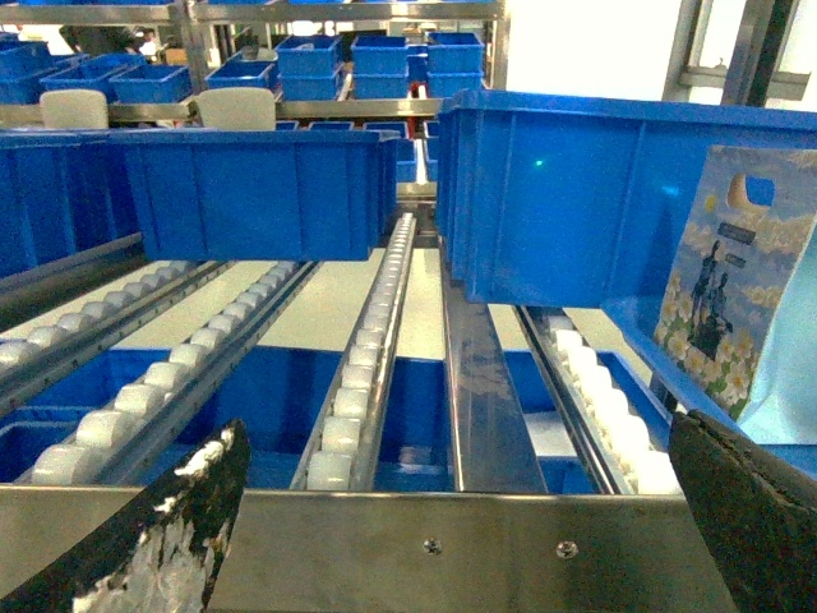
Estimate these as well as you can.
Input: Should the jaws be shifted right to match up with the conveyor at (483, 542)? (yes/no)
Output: Yes
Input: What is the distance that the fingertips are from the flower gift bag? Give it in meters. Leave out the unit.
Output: 0.253
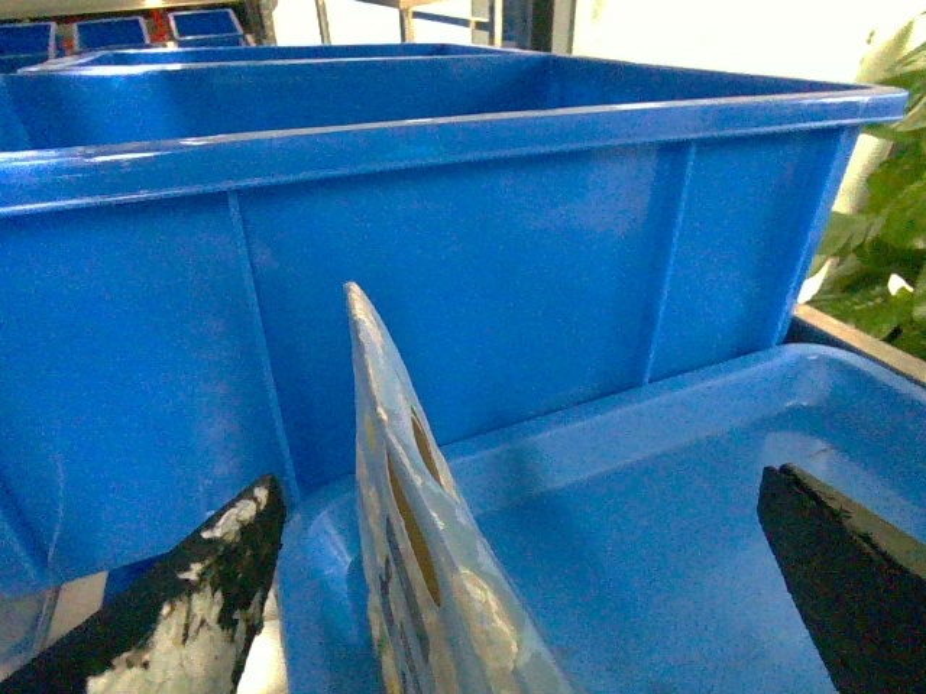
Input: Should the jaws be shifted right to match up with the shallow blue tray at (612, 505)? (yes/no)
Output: Yes
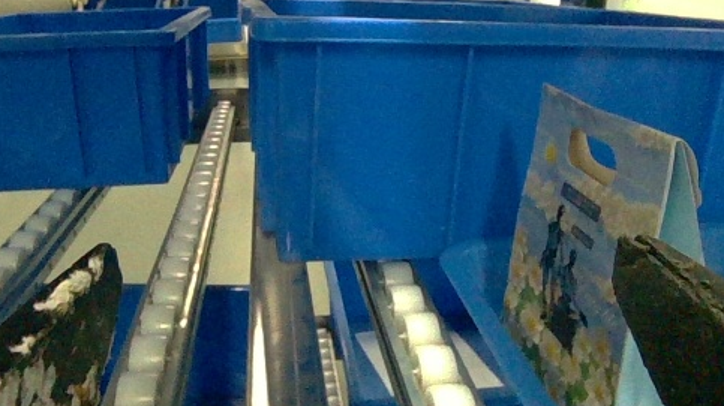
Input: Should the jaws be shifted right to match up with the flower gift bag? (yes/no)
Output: Yes
